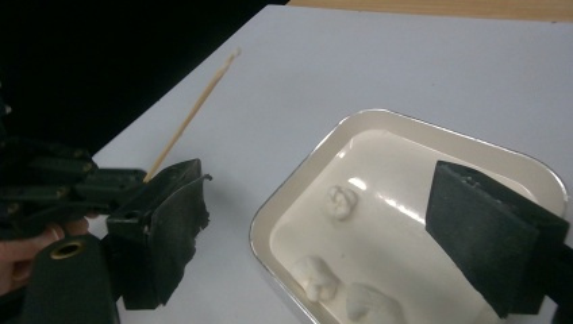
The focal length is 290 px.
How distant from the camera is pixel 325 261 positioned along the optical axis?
19.8 centimetres

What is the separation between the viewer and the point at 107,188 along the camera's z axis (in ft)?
0.523

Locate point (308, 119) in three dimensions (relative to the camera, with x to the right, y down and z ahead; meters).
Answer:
(0.023, -0.042, 0.292)

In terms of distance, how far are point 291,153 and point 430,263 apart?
14.7 centimetres

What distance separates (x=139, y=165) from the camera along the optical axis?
0.368m

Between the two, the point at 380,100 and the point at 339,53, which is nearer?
the point at 380,100

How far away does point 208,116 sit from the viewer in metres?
0.370

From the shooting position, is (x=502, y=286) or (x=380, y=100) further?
(x=380, y=100)

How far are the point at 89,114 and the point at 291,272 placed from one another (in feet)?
2.390

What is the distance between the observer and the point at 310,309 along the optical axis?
0.173m

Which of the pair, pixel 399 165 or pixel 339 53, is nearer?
pixel 399 165

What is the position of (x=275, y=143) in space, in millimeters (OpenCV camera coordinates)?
(-11, -18, 291)

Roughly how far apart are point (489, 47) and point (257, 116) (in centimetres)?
22.7

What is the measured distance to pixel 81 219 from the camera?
0.176 metres

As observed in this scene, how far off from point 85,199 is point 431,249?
0.202 meters

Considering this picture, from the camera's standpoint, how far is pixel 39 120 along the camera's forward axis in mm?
678

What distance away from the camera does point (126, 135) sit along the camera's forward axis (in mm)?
432
